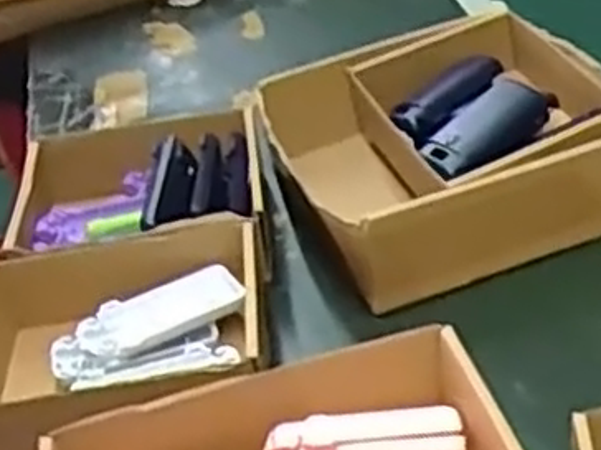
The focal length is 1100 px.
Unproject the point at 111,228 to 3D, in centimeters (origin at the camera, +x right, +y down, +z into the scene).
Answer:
(-12.7, 0.2, 75.1)

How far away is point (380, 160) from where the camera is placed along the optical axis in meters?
0.799

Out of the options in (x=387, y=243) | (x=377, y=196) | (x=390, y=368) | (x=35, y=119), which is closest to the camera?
(x=390, y=368)

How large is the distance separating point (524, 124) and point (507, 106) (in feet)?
0.061

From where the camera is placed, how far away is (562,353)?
0.611 metres

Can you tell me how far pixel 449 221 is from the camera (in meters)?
0.650

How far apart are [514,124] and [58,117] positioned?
397 millimetres

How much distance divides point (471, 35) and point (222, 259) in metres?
0.261

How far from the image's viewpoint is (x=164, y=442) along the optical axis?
1.807ft

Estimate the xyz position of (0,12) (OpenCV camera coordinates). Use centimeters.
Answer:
(-28.3, -20.2, 105.3)

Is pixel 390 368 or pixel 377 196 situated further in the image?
pixel 377 196

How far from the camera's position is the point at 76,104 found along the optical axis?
3.023 feet

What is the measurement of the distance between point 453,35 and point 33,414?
1.315ft

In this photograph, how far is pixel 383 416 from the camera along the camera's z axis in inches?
21.16

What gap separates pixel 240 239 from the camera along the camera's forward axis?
26.38 inches

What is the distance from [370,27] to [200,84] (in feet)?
0.541

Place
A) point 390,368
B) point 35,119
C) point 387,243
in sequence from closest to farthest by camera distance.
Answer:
1. point 390,368
2. point 387,243
3. point 35,119

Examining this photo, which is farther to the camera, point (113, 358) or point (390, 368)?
point (113, 358)

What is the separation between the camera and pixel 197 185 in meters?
0.717

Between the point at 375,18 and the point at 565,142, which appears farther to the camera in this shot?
the point at 375,18

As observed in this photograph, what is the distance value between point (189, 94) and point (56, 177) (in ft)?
0.646

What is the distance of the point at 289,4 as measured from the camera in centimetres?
102.6

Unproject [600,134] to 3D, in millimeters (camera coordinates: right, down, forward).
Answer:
(184, -56, 658)
